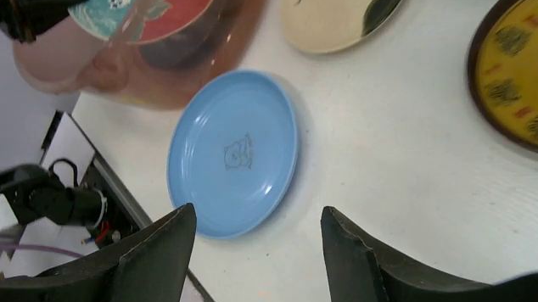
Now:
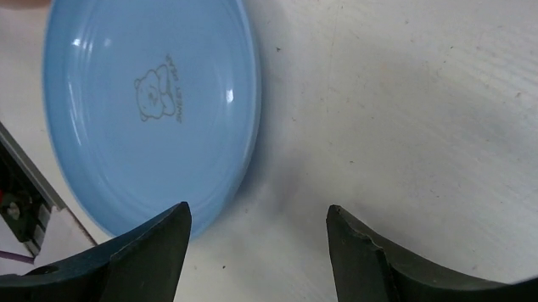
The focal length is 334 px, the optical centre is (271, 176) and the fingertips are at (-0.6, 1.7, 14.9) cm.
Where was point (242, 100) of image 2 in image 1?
[287, 155]
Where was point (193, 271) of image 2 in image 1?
[246, 260]
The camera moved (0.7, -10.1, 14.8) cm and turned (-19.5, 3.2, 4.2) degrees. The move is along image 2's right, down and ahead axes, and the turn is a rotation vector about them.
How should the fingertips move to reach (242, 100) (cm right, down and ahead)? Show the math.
Match in image 1: (287, 155)
Lens distortion: small
With the camera's turn undone = (287, 155) rotated by (19.5, -3.2, -4.2) degrees = (263, 33)
Parallax in y = 33 - 100 = -67 px
Pixels from centre = 33 - 176 = -143 px
Depth = (focal length * move down - pixels from centre * move ahead) / parallax = (334 * (-10.1) - (-143) * 14.8) / (-67) = (-3373.4 - (-2116.4)) / (-67) = -1257 / (-67) = 18.8 cm
Right of the camera = (x - centre x) * depth / focal length = (242 - 271) * 18.8 / 334 = -1.6 cm
Down from the camera = (y - centre y) * depth / focal length = (100 - 176) * 18.8 / 334 = -4.3 cm
Offset = (right, down, depth) - fingertips = (-1.6, -4.3, 18.8) - (-0.6, 1.7, 14.9) = (-1.0, -6.0, 3.9) cm
Would closing now pinch that exact spot? no
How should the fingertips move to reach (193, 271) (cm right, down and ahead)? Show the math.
Match in image 1: (246, 260)
Lens distortion: small
With the camera's turn undone = (246, 260) rotated by (19.5, -3.2, -4.2) degrees = (230, 147)
Parallax in y = 147 - 271 = -124 px
Pixels from centre = 147 - 176 = -29 px
Depth = (focal length * move down - pixels from centre * move ahead) / parallax = (334 * (-10.1) - (-29) * 14.8) / (-124) = (-3373.4 - (-429.2)) / (-124) = -2944.2 / (-124) = 23.7 cm
Right of the camera = (x - centre x) * depth / focal length = (193 - 271) * 23.7 / 334 = -5.5 cm
Down from the camera = (y - centre y) * depth / focal length = (271 - 176) * 23.7 / 334 = 6.7 cm
Offset = (right, down, depth) - fingertips = (-5.5, 6.7, 23.7) - (-0.6, 1.7, 14.9) = (-4.9, 5.0, 8.8) cm
Would closing now pinch that exact spot? no
